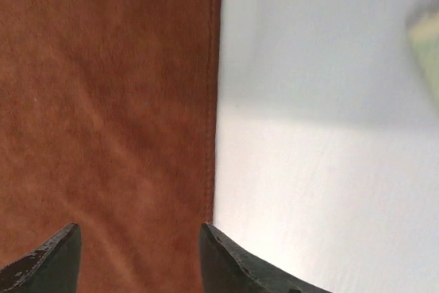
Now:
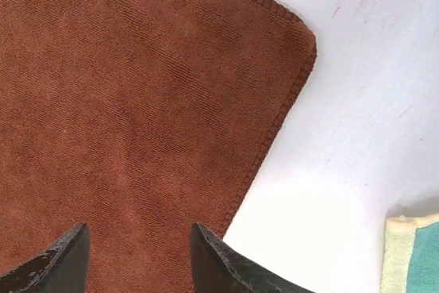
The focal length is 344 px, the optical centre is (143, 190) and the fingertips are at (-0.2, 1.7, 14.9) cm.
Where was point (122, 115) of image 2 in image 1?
[71, 62]
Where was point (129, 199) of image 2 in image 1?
[109, 135]
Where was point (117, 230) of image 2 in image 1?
[113, 169]
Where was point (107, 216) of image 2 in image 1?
[100, 159]
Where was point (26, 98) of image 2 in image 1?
out of view
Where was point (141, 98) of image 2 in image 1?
[80, 36]
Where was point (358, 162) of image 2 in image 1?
out of view
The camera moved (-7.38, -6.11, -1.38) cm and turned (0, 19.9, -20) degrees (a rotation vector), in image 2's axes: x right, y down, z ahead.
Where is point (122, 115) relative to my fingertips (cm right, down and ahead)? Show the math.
Match in image 1: (71, 62)
Lens distortion: small
Without the rotation = (71, 62) rotated by (0, -19.9, 20) degrees = (-8, 5)
Parallax in x = -8 - 122 = -130 px
Pixels from centre = -8 - 143 = -151 px
Depth = (focal length * move right - pixels from centre * move ahead) / parallax = (344 * (-7.38) - (-151) * (-1.38)) / (-130) = (-2538.72 - 208.38) / (-130) = -2747.1 / (-130) = 21.1 cm
Right of the camera = (x - centre x) * depth / focal length = (122 - 143) * 21.1 / 344 = -1.3 cm
Down from the camera = (y - centre y) * depth / focal length = (115 - 190) * 21.1 / 344 = -4.6 cm
Offset = (right, down, depth) - fingertips = (-1.3, -4.6, 21.1) - (-0.2, 1.7, 14.9) = (-1.1, -6.3, 6.2) cm
Would the fingertips close on that exact spot? no
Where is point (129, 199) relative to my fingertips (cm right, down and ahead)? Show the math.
Match in image 1: (109, 135)
Lens distortion: small
Without the rotation = (109, 135) rotated by (0, -19.9, 20) degrees = (5, 99)
Parallax in x = 5 - 129 = -124 px
Pixels from centre = 5 - 143 = -138 px
Depth = (focal length * move right - pixels from centre * move ahead) / parallax = (344 * (-7.38) - (-138) * (-1.38)) / (-124) = (-2538.72 - 190.44) / (-124) = -2729.16 / (-124) = 22.0 cm
Right of the camera = (x - centre x) * depth / focal length = (129 - 143) * 22.0 / 344 = -0.9 cm
Down from the camera = (y - centre y) * depth / focal length = (199 - 190) * 22.0 / 344 = 0.6 cm
Offset = (right, down, depth) - fingertips = (-0.9, 0.6, 22.0) - (-0.2, 1.7, 14.9) = (-0.7, -1.1, 7.1) cm
Would the fingertips close on that exact spot? no
